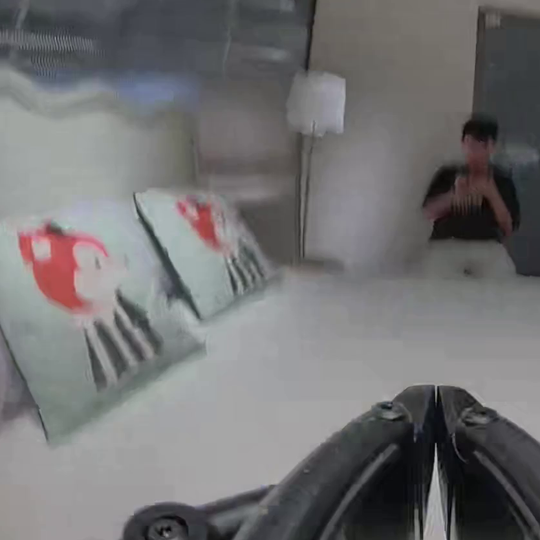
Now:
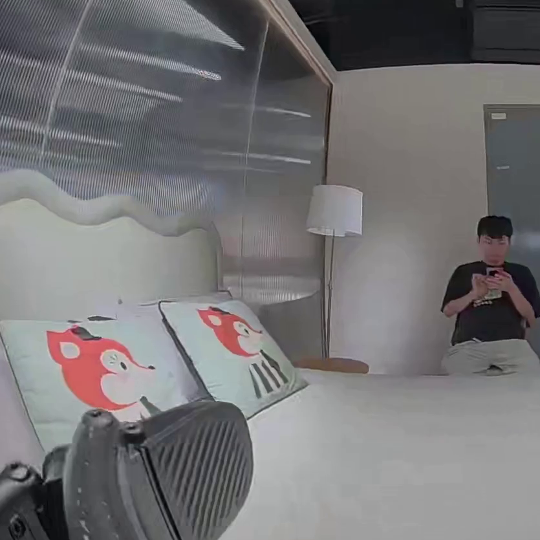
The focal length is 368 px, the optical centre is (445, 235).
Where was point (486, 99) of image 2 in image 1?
[482, 0]
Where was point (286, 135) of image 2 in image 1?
[269, 23]
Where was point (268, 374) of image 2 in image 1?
[245, 268]
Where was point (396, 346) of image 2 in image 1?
[372, 245]
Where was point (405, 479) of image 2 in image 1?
[385, 373]
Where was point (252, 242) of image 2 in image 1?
[230, 133]
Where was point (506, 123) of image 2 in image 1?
[500, 29]
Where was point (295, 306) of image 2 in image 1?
[271, 201]
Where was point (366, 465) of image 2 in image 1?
[345, 358]
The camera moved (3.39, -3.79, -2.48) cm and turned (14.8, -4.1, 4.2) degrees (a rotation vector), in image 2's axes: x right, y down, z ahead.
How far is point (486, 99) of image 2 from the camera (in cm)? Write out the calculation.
Match in image 1: (482, 0)
Lens distortion: too large to triangulate
Estimated depth ≈ 310.0 cm
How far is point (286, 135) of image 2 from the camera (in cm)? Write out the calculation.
Match in image 1: (269, 23)
Lens distortion: too large to triangulate
Estimated depth ≈ 234.1 cm
